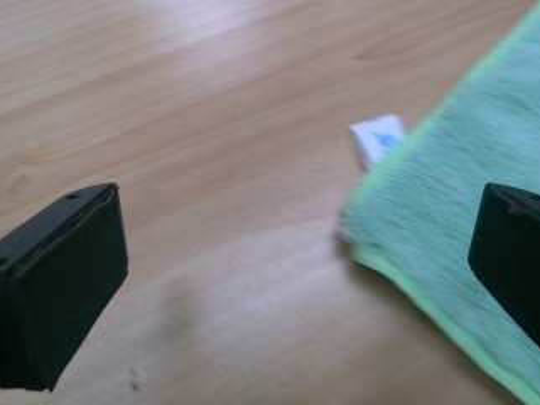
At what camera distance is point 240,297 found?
124 millimetres

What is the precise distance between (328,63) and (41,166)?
0.132 metres

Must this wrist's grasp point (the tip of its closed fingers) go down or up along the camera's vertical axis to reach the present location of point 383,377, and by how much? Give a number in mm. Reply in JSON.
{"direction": "down", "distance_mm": 48}

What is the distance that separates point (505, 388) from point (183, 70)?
0.174 meters

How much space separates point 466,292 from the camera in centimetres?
12.4

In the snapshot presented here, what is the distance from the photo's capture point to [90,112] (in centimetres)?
15.9

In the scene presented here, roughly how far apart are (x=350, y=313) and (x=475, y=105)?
0.110m

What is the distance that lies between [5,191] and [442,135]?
0.584 ft

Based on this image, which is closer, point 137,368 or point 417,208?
point 137,368

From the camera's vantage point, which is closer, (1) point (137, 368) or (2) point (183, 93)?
(1) point (137, 368)

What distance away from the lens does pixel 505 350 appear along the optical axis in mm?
116

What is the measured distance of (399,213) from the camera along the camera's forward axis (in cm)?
13.7

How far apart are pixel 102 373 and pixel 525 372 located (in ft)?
0.436

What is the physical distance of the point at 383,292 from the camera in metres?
0.125

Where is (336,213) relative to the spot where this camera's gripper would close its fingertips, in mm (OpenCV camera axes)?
(13, -2, 25)

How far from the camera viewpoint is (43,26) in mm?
183

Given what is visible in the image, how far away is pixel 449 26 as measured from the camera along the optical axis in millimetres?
182

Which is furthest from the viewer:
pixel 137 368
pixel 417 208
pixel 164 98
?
pixel 164 98

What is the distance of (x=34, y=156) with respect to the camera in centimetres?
14.9

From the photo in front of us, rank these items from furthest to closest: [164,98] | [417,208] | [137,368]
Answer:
[164,98], [417,208], [137,368]

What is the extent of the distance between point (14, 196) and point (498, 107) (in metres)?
0.205

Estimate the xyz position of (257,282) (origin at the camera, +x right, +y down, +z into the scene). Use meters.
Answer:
(-0.004, 0.028, 0.126)

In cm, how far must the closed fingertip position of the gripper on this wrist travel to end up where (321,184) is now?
3.4

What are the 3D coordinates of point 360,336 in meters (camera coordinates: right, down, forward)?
(0.029, 0.044, 0.118)

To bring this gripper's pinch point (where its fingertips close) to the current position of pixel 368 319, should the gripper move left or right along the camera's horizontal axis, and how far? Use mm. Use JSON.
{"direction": "right", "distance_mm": 21}

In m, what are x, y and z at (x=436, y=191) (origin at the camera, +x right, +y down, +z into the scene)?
(0.065, -0.004, 0.141)
